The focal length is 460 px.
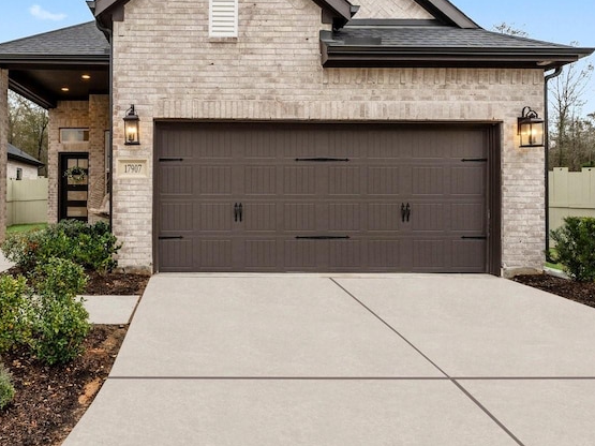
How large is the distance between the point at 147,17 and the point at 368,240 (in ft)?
16.6

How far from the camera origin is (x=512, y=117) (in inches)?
321

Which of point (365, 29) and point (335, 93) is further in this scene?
point (365, 29)

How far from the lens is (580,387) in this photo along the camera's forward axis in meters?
4.04

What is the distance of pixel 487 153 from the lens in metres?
8.32

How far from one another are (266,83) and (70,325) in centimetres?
502

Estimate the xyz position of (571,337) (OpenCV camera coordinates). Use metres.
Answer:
(2.57, 1.07, 5.28)

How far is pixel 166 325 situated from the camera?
4697 mm

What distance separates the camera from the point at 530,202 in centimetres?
832

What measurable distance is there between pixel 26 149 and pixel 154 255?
26.6m

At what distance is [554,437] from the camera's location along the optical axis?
3.21 meters

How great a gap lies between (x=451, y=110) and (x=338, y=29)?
92.0 inches

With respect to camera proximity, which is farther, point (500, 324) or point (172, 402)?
point (500, 324)

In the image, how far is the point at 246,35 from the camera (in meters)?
6.97

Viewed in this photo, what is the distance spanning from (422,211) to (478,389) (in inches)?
181

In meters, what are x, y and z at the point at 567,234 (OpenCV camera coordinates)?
(3.89, 0.10, 7.94)

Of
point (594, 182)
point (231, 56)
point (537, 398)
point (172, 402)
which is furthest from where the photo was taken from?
point (594, 182)

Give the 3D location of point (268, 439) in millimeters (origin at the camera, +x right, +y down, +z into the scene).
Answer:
(-200, 1243, 2797)

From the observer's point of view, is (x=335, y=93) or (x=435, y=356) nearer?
(x=435, y=356)

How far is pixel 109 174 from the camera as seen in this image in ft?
22.5

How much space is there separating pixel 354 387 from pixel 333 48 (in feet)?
17.0

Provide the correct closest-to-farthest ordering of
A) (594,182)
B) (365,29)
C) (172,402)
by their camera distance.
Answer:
(172,402) < (365,29) < (594,182)

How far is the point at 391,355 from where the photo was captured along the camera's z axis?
436cm
